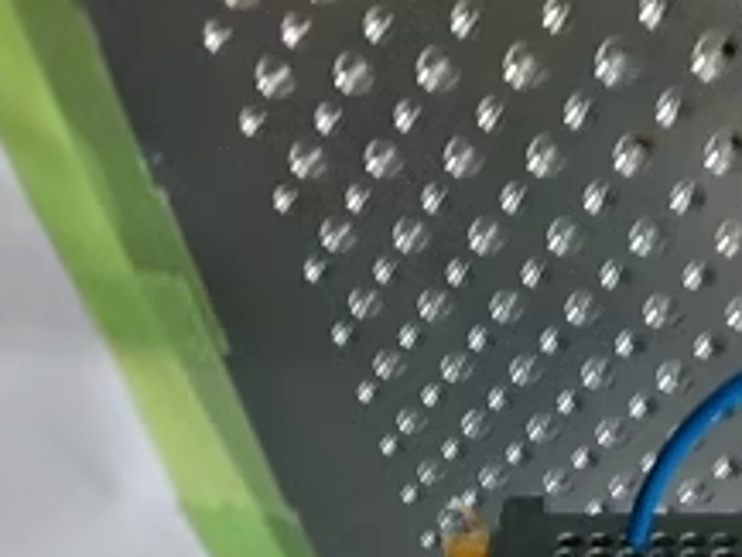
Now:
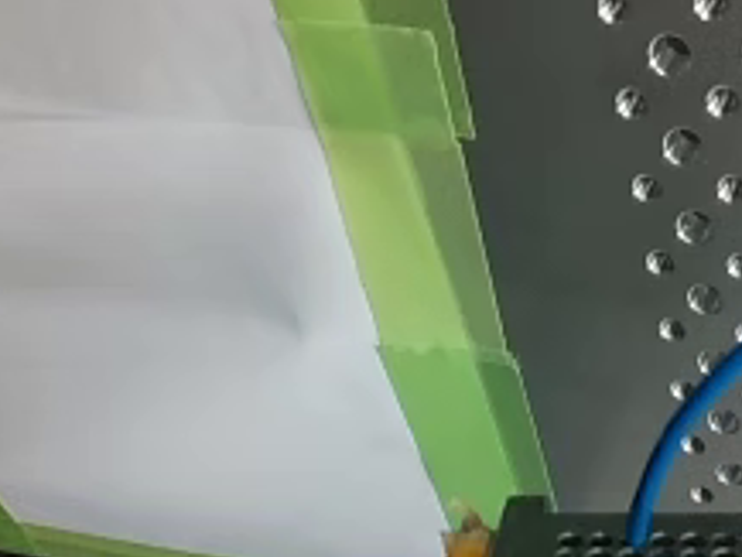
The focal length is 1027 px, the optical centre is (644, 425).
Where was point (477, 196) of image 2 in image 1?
[237, 393]
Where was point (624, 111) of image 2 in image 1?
[337, 337]
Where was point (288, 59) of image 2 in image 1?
[73, 289]
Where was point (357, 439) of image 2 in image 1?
out of view
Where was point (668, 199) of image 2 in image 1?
[385, 400]
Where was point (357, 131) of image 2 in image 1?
[134, 343]
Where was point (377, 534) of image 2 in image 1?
out of view
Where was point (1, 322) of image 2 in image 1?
out of view
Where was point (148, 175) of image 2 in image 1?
out of view
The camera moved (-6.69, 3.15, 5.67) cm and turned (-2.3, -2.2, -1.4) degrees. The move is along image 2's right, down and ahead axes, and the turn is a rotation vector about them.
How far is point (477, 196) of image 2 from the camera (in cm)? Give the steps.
Same point in image 1: (237, 393)
Lens distortion: small
With the camera's turn undone = (237, 393) rotated by (2.3, 2.2, 1.4) degrees = (283, 343)
Parallax in x = 283 - 477 = -194 px
Pixels from centre = 283 - 644 = -361 px
Depth = (focal length * move right - pixels from centre * move ahead) / parallax = (1027 * (-6.69) - (-361) * 5.67) / (-194) = (-6870.63 - (-2046.87)) / (-194) = -4823.76 / (-194) = 24.9 cm
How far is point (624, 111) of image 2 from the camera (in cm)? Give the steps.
Same point in image 1: (337, 337)
Lens distortion: small
With the camera's turn undone = (337, 337) rotated by (2.3, 2.2, 1.4) degrees = (381, 289)
Parallax in x = 381 - 624 = -243 px
Pixels from centre = 381 - 644 = -263 px
Depth = (focal length * move right - pixels from centre * move ahead) / parallax = (1027 * (-6.69) - (-263) * 5.67) / (-243) = (-6870.63 - (-1491.21)) / (-243) = -5379.42 / (-243) = 22.1 cm
